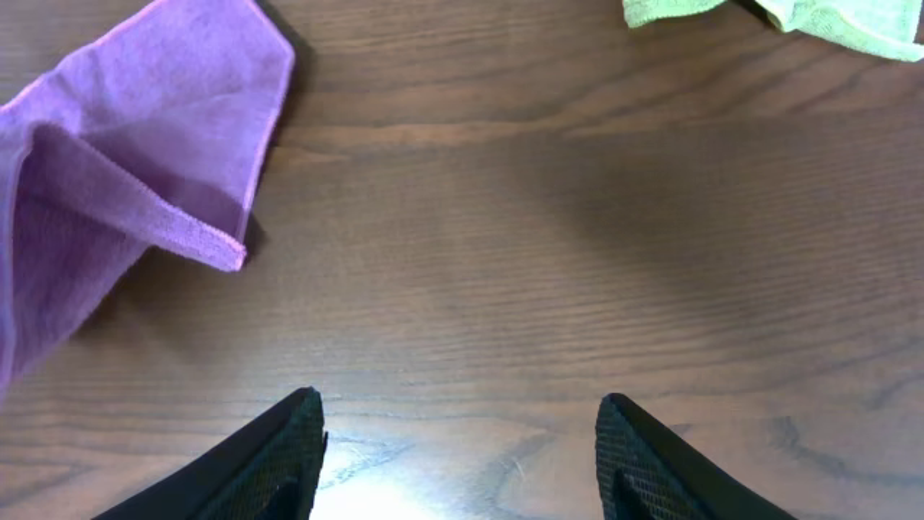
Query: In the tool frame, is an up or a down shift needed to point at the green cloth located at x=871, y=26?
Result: Up
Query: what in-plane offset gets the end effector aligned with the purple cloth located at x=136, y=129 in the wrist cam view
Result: Left by 21.9cm / up by 2.0cm
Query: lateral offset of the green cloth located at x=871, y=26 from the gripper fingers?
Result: Right by 25.9cm
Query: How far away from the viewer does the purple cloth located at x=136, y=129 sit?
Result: 31.4cm
